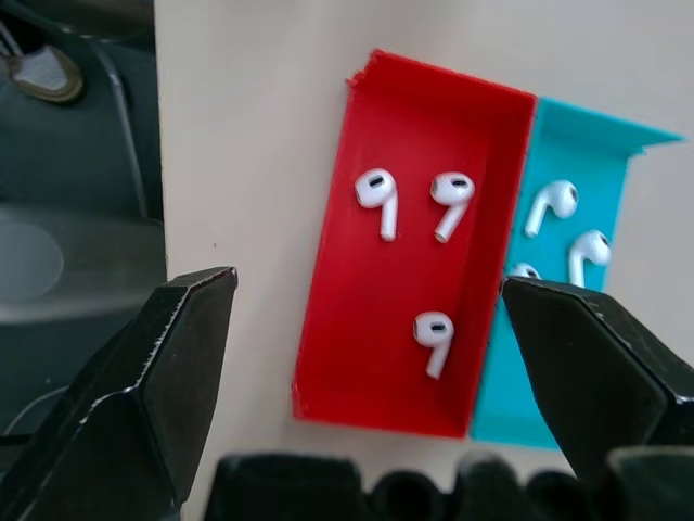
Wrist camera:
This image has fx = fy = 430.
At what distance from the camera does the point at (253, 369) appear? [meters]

The point at (253, 369) sits about 0.194 metres away.

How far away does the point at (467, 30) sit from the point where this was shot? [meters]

Roughly 0.203 metres from the viewpoint.

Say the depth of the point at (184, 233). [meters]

0.188 metres.

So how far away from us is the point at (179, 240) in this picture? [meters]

About 0.188 metres from the camera.

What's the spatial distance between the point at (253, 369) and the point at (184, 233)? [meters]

Roughly 0.068 metres in a straight line.

